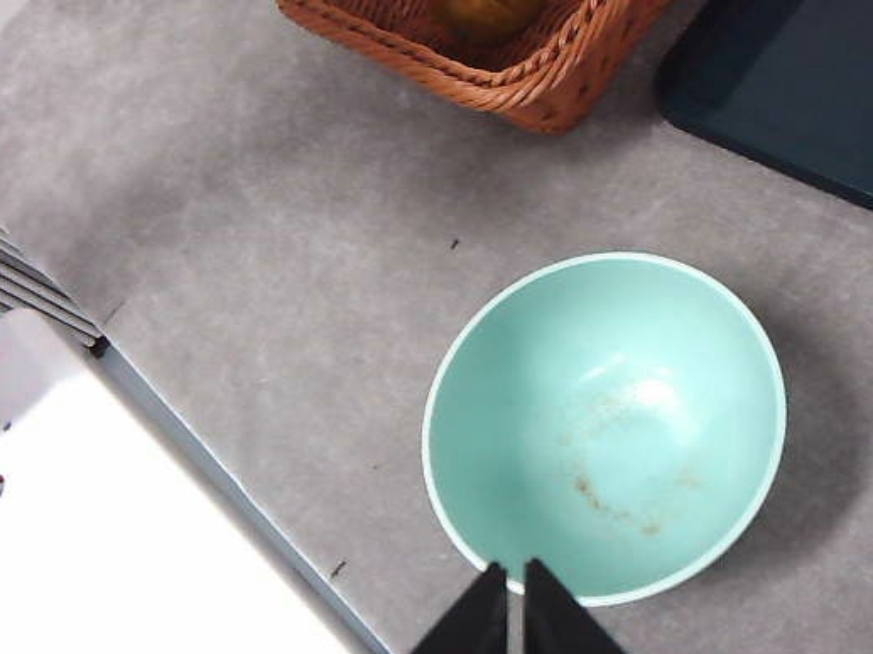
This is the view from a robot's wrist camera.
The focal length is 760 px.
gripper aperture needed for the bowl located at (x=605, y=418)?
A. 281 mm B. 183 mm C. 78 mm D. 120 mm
D

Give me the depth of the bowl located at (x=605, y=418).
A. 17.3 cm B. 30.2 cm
B

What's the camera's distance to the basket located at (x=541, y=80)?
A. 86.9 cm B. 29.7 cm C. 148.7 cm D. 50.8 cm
B

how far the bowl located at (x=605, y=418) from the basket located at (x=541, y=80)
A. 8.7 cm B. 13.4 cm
B

